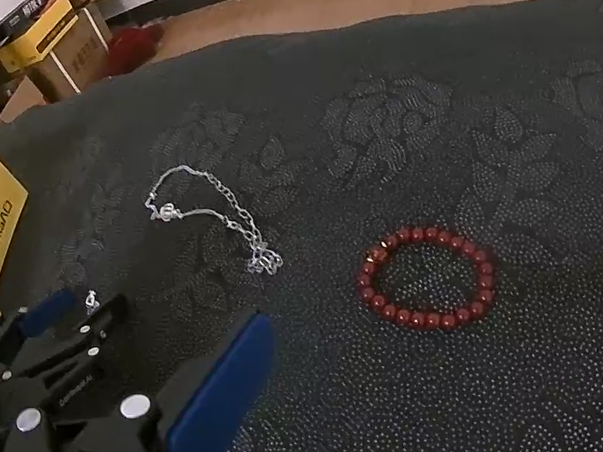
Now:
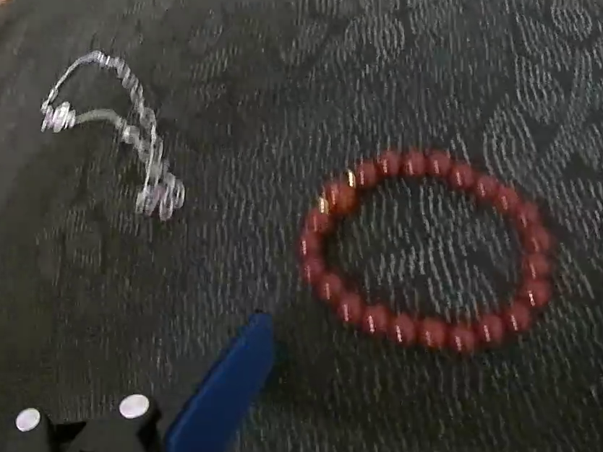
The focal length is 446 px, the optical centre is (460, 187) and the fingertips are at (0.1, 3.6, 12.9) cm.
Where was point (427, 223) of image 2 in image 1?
[427, 265]
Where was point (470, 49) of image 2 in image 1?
[445, 159]
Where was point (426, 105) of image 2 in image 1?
[421, 198]
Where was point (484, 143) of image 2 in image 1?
[455, 218]
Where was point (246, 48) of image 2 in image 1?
[303, 165]
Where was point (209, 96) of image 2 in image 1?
[286, 199]
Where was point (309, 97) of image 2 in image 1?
[351, 197]
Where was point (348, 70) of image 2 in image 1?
[373, 179]
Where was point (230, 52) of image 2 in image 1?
[292, 168]
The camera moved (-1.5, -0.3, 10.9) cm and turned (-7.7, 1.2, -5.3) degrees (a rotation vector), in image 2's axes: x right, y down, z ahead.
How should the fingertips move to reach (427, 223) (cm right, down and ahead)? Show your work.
Same point in image 1: (427, 265)
Lens distortion: small
Without the rotation = (427, 265) rotated by (7.7, -1.2, 5.3) degrees = (414, 201)
Parallax in y = 201 - 223 = -22 px
Pixels from centre = 201 - 187 = 14 px
Depth = (focal length × move down - pixels from centre × move ahead) / parallax = (446 × (-0.3) - 14 × 10.9) / (-22) = (-133.8 - 152.6) / (-22) = -286.4 / (-22) = 13.0 cm
Right of the camera = (x - centre x) × depth / focal length = (427 - 460) × 13.0 / 446 = -1.0 cm
Down from the camera = (y - centre y) × depth / focal length = (223 - 187) × 13.0 / 446 = 1.0 cm
From the fingertips = (right, down, depth) - fingertips = (-1.0, 1.0, 13.0) - (0.1, 3.6, 12.9) = (-1.1, -2.6, 0.1) cm
If I closed now, would that point be between the fingertips? no
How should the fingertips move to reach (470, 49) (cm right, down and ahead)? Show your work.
Same point in image 1: (445, 159)
Lens distortion: too large to triangulate
Depth ≈ 16.2 cm
Right of the camera ≈ 0.4 cm
Down from the camera ≈ -5.2 cm
From the fingertips = (right, down, depth) - fingertips = (0.4, -5.2, 16.2) - (0.1, 3.6, 12.9) = (0.3, -8.8, 3.3) cm
If I closed now, would that point be between the fingertips? no
